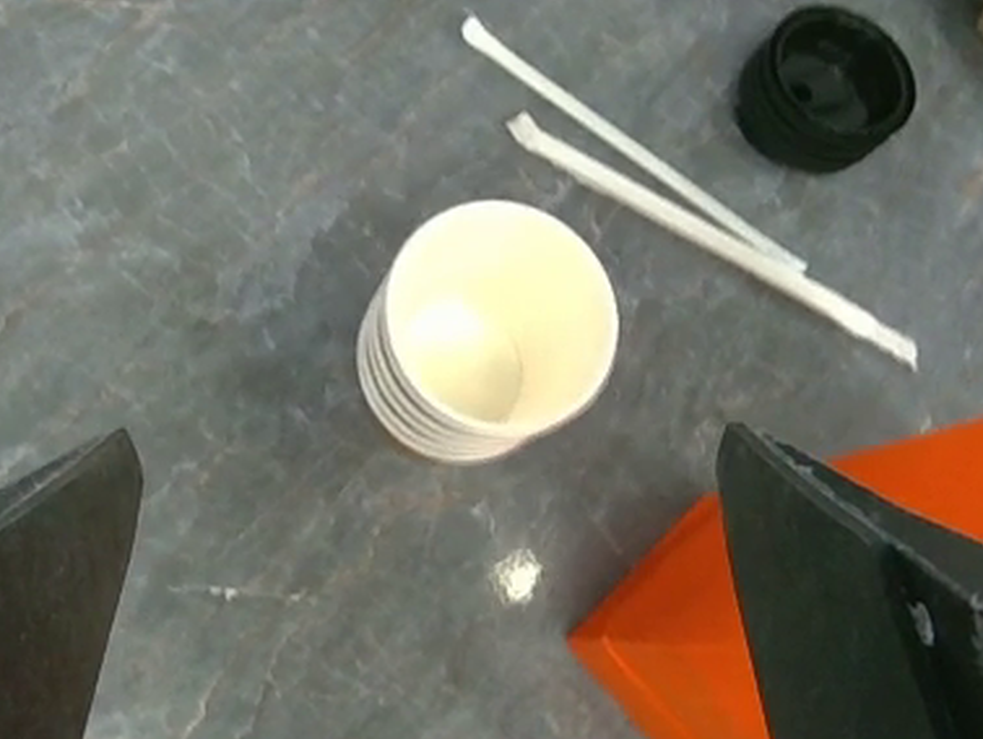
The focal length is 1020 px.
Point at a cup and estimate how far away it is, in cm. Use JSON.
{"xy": [487, 339], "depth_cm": 37.5}
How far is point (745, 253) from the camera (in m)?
0.574
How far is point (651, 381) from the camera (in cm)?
55.0
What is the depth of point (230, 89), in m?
0.552
